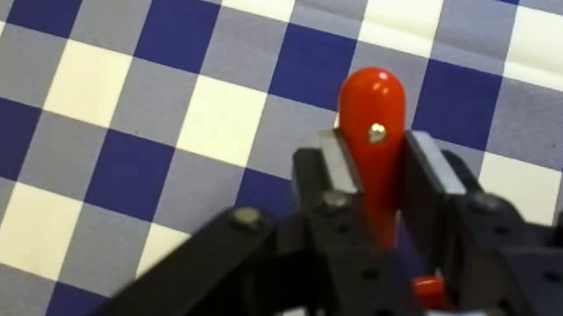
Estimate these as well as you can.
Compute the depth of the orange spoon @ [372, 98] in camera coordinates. 0.162 m
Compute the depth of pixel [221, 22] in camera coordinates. 0.361 m
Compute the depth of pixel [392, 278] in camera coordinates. 0.099 m
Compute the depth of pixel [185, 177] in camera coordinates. 0.350 m
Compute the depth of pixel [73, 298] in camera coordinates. 0.344 m
